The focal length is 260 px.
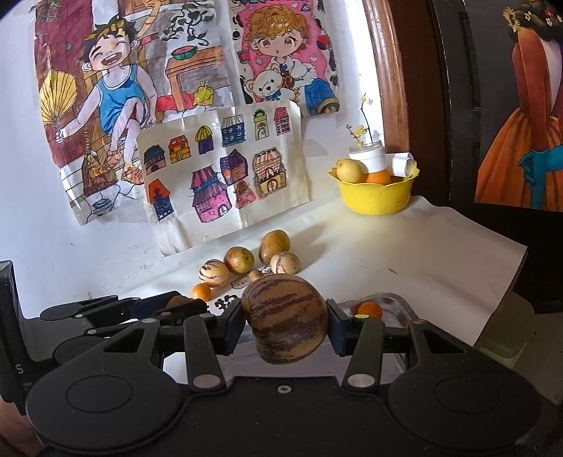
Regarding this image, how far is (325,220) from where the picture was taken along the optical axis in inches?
23.99

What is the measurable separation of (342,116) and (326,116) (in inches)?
2.01

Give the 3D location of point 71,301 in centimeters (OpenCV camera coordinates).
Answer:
(-46.9, 12.9, 42.9)

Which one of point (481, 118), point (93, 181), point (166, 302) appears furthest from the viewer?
point (481, 118)

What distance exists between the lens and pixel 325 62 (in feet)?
1.727

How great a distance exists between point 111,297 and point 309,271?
333 millimetres

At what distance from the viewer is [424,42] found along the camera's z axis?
0.483 meters

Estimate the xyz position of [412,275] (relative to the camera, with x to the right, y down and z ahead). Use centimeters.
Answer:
(21.5, 5.6, 40.2)

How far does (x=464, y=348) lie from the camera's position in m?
0.063

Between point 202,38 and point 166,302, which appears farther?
point 202,38

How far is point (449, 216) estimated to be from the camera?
523 mm

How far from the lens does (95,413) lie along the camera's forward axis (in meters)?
0.036

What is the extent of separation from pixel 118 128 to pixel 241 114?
24.6 centimetres

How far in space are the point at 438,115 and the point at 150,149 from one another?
743 mm

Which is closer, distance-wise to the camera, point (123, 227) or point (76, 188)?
point (76, 188)

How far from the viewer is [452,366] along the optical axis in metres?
0.055

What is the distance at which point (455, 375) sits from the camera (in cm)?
5.1

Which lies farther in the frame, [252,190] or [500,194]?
[500,194]

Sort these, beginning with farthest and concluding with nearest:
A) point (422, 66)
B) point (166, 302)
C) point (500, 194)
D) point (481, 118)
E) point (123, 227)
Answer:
point (500, 194), point (481, 118), point (422, 66), point (123, 227), point (166, 302)

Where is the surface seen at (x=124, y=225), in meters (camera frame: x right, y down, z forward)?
(-0.316, -0.033, 0.452)

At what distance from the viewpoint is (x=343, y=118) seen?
24.34 inches

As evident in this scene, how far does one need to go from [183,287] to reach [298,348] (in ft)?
1.398

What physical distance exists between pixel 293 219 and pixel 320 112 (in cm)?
27.3
